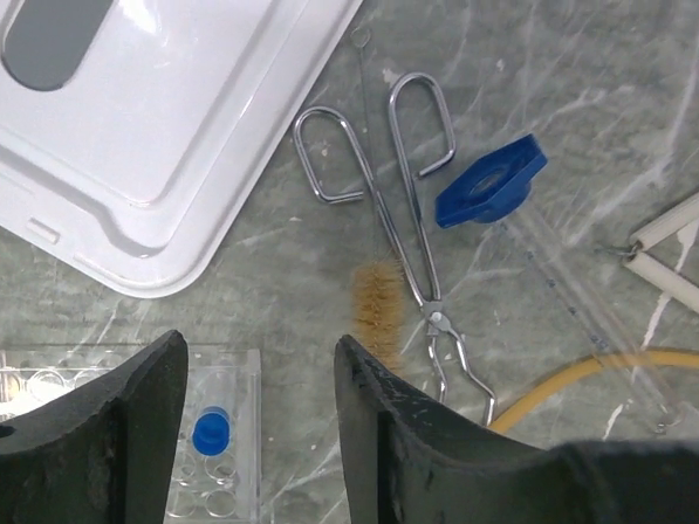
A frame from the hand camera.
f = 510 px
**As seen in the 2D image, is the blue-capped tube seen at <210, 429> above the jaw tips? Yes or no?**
no

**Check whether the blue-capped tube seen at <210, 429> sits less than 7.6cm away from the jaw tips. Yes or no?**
yes

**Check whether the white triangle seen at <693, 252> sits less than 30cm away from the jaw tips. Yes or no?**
yes

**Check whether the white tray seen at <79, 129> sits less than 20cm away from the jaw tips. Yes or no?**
yes

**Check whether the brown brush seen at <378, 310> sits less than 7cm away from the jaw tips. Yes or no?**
no

